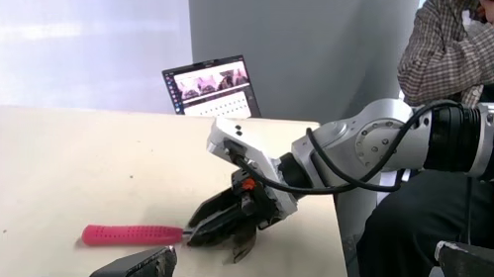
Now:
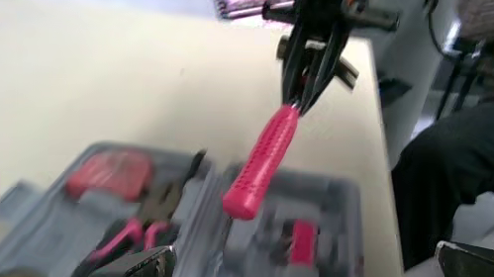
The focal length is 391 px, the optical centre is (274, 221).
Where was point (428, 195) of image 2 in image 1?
[398, 262]
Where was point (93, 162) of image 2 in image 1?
out of view
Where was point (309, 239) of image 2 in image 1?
out of view
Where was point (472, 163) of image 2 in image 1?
[437, 226]
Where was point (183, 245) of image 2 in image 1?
out of view
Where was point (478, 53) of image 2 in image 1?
hidden
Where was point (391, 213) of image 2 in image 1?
out of view
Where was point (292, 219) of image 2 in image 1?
out of view
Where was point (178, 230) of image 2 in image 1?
out of view
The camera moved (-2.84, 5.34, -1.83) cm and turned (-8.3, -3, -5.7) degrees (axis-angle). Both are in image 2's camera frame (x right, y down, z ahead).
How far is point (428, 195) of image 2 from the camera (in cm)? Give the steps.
In image 1: (398, 262)
Lens distortion: small
With the camera's turn undone = (398, 262) rotated by (8.3, 3, 5.7) degrees = (418, 219)
Shift in y = 219 - 195 = 24 px
Pixels from centre = 219 - 221 = -2 px
Depth = (focal length * move down - pixels from centre * move ahead) / shift = (391 * 5.34 - (-2) * (-1.83)) / 24 = (2087.94 - 3.66) / 24 = 2084.28 / 24 = 86.8 cm
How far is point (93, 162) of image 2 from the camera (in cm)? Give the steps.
In image 1: out of view, so can't triangulate
Depth by eye: about 32.3 cm
